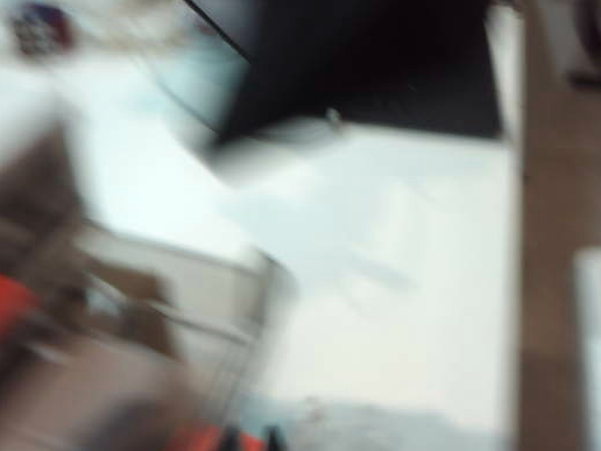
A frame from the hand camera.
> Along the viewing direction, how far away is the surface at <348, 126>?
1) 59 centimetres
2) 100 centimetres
1) 59 centimetres
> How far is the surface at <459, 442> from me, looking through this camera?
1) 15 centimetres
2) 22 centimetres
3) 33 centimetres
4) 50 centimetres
3) 33 centimetres
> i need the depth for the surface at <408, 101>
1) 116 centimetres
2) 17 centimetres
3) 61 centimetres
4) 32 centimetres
3) 61 centimetres
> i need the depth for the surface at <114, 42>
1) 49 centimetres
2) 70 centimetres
2) 70 centimetres
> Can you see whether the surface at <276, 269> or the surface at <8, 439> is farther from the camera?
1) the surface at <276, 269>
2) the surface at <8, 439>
1) the surface at <276, 269>
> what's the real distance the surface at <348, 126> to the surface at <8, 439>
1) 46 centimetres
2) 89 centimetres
1) 46 centimetres
